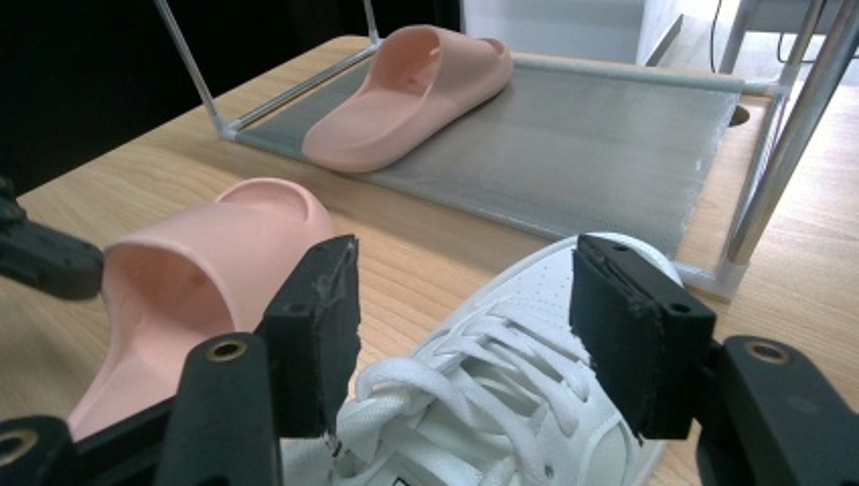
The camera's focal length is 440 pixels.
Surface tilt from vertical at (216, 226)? 59°
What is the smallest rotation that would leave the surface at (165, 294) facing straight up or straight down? 70°
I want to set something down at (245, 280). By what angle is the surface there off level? 62°
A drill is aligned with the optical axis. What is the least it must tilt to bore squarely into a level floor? 47°
